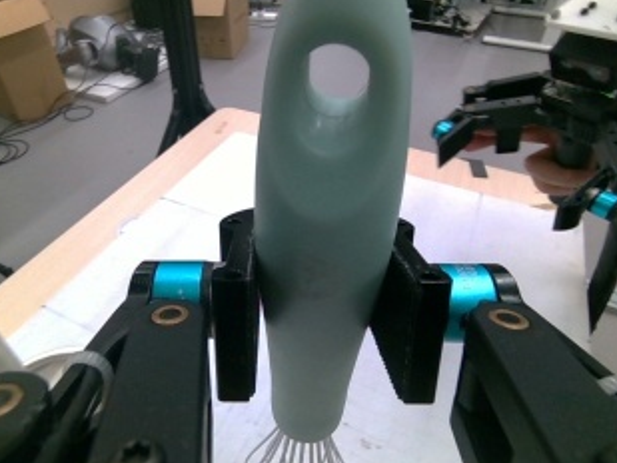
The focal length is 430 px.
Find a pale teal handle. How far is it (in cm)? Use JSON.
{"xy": [332, 140], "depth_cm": 7.2}
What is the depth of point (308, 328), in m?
0.09
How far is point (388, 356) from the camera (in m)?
0.09
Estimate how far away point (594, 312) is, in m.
0.46
